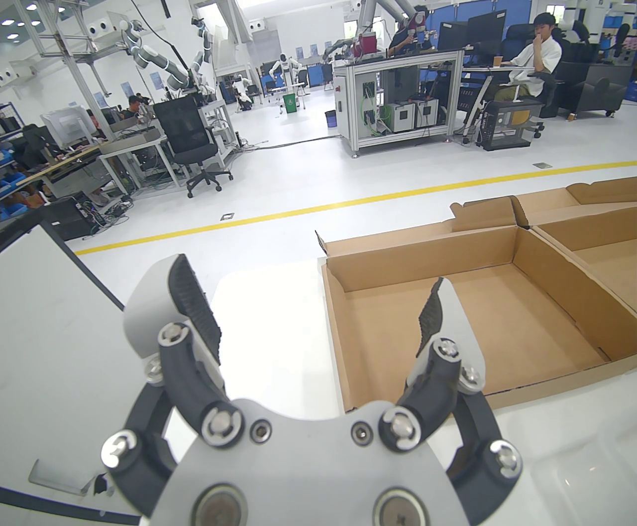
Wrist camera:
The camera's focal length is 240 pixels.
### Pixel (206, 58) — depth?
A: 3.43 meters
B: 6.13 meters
A

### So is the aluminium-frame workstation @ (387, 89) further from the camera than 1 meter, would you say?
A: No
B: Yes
B

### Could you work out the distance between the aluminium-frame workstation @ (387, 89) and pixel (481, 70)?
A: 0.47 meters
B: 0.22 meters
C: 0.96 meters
C

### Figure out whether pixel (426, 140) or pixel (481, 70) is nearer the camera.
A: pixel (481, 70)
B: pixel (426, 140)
A

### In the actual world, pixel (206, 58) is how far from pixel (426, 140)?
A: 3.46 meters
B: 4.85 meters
A

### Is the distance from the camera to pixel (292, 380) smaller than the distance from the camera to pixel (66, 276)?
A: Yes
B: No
A

